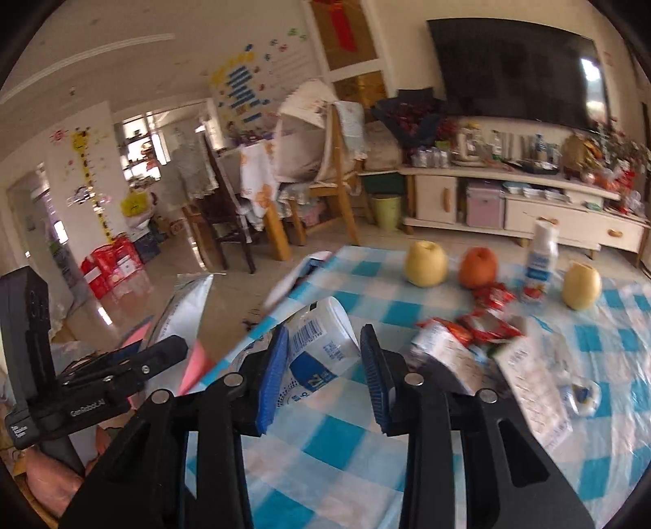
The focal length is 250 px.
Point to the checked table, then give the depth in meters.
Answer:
(366, 451), 0.209 meters

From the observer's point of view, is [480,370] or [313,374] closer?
[313,374]

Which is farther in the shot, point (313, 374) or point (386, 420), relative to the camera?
point (313, 374)

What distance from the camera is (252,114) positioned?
6.716 feet

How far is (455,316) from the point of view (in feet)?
1.127

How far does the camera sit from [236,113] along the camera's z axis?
7.019ft

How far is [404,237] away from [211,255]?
161.9cm

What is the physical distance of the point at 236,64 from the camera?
1.769 meters

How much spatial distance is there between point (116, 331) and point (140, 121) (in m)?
3.534

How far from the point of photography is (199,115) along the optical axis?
363.8cm

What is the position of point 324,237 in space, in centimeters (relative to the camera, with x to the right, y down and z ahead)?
(-2.0, -23.7, 181.1)

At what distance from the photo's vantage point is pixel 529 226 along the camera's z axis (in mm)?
1039

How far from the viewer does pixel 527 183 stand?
40.08 inches

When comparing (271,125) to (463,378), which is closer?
(463,378)

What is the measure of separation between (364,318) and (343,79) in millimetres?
1792

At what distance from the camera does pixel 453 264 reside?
45.7cm

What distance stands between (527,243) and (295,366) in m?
1.586

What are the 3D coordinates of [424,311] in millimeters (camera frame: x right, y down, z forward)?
(152, 66, 372)
